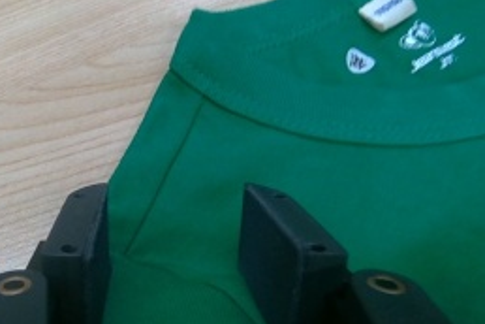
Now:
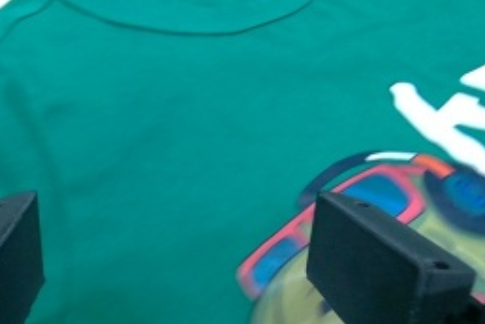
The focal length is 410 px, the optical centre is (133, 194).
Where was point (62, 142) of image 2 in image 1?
[196, 54]
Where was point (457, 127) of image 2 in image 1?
out of view
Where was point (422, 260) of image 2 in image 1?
on the gripper
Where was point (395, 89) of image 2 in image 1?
out of view
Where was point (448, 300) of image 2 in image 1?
on the gripper
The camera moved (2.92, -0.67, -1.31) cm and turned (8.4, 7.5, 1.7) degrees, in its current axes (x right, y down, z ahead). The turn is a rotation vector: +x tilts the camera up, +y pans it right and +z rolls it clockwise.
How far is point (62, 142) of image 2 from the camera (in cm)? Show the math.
Match in image 1: (196, 54)
Lens distortion: small
Without the rotation = (196, 54) rotated by (-8.4, -7.5, -1.7) degrees = (137, 119)
Disparity in x = 137 - 62 = 75 px
Pixels from centre = 137 - 133 = 4 px
Depth = (focal length × move right - pixels from centre × move ahead) / disparity = (410 × 2.92 - 4 × (-1.31)) / 75 = (1197.2 - (-5.24)) / 75 = 1202.44 / 75 = 16.0 cm
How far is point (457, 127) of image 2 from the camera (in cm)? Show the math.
Match in image 1: out of view, so can't triangulate
Depth ≈ 17.3 cm
